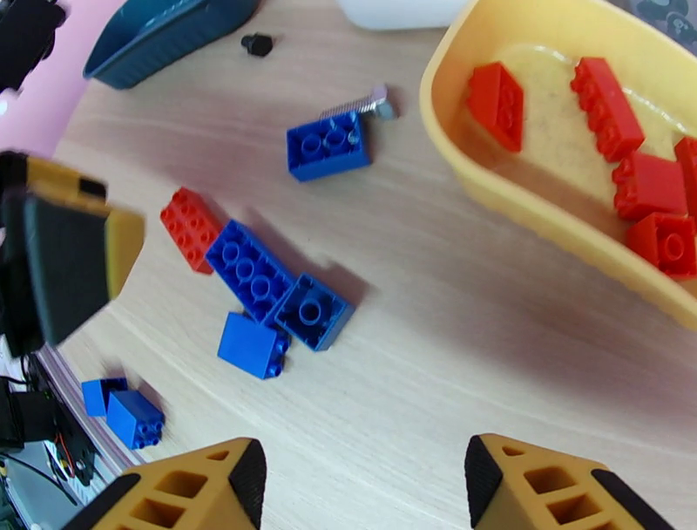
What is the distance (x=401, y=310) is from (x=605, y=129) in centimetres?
16.3

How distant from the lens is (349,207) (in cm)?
22.4

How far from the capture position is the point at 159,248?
0.266 metres

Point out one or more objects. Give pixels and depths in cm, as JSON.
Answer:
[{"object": "yellow tray", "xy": [540, 149], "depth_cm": 19.3}]

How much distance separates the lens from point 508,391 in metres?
0.183

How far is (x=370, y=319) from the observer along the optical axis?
21.0cm

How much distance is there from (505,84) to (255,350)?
21.7 cm

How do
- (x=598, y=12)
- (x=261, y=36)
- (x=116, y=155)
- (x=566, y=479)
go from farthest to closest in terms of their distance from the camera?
1. (x=116, y=155)
2. (x=261, y=36)
3. (x=598, y=12)
4. (x=566, y=479)

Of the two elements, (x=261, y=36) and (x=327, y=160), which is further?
(x=261, y=36)

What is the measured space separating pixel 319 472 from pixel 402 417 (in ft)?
0.216

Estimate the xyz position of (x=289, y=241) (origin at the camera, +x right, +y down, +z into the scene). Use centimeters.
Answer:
(-4.5, -2.1, 23.2)

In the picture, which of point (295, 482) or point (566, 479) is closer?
point (566, 479)

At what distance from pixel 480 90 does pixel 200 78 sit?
0.261 m

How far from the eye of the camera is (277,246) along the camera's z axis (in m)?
0.234

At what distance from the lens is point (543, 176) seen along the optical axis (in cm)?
19.0

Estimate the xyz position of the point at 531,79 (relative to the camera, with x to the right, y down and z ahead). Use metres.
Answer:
(0.116, -0.131, 0.199)

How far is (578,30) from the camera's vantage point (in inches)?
6.34

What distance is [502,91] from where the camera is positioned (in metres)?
0.175
